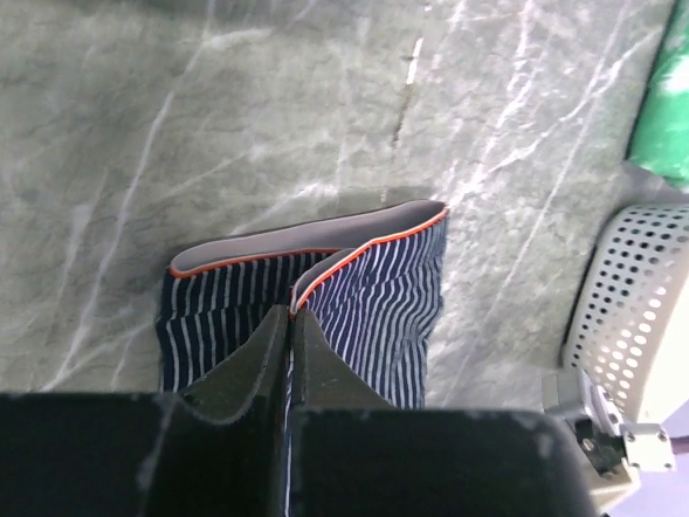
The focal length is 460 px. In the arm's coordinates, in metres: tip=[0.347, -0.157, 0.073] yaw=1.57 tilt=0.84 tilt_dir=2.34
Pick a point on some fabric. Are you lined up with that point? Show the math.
Fabric: pixel (365, 271)
Going straight down, the gripper lands at: (217, 272)
Gap right in the picture ≈ 0.077 m
Gap up in the picture ≈ -0.014 m
Picture right, in the arm's axes = (cos(yaw), sin(yaw)) = (cos(1.57), sin(1.57)) = (0.001, 1.000)
Picture up, in the arm's axes = (-sin(yaw), cos(yaw)) = (-1.000, 0.001)
Move = gap right * picture right + gap up * picture up = 0.077 * (0.001, 1.000) + (-0.014) * (-1.000, 0.001) = (0.014, 0.077) m
Target = tip + move = (0.347, -0.157) + (0.014, 0.077) = (0.361, -0.080) m
Length of the move = sqrt(0.014^2 + 0.077^2) = 0.078 m
Lined up (within 0.02 m)? 0.078 >= 0.02, so no
